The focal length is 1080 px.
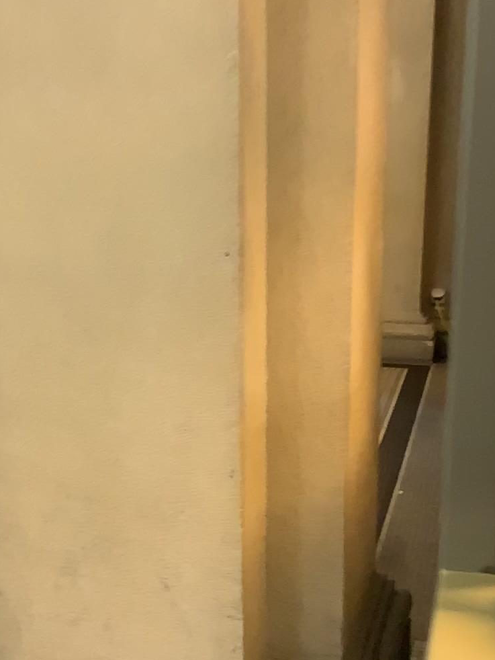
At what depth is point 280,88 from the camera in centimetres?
203

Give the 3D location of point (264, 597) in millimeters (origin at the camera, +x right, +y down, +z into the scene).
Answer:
(37, 559, 2226)

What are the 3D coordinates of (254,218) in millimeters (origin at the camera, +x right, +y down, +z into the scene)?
(14, -207, 2048)

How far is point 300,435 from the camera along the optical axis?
7.11ft

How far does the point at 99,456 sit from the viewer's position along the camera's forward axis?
6.84ft

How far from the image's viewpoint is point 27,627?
222 centimetres

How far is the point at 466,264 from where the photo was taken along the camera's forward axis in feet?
3.40

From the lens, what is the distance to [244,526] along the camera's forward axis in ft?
6.90

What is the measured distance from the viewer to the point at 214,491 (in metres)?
2.04

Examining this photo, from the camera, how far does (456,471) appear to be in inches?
43.7

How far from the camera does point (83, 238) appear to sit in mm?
1999

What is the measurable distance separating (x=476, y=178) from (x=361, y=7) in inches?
42.3

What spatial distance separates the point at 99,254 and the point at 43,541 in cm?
60

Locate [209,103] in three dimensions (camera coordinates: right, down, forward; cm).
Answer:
(-7, -39, 189)
